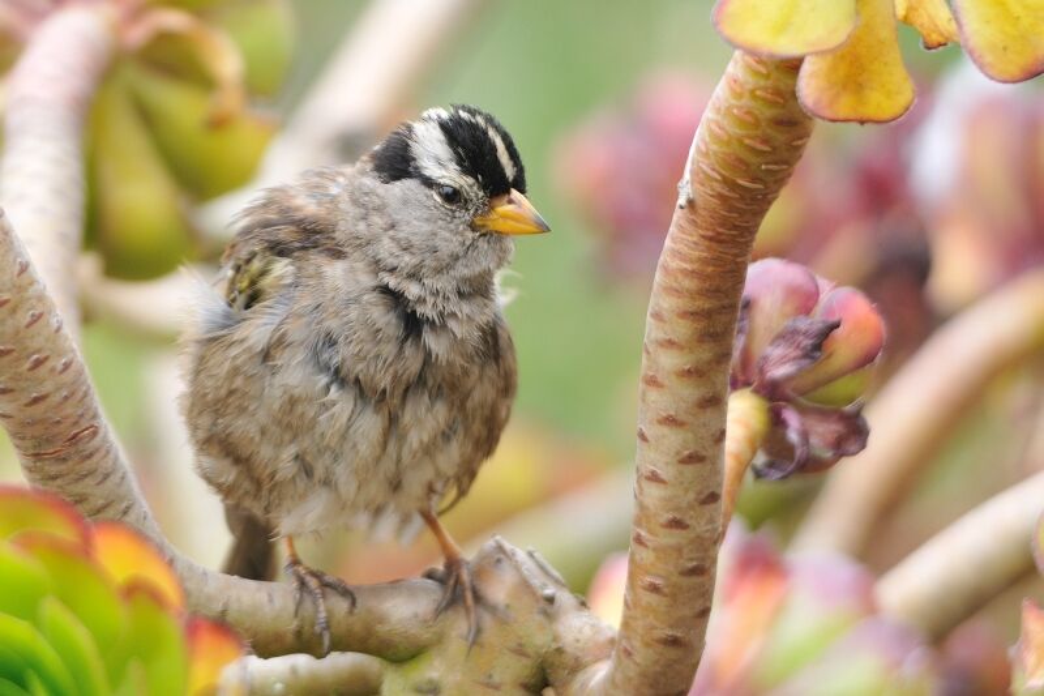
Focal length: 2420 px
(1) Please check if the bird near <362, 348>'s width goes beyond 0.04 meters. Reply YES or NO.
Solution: YES
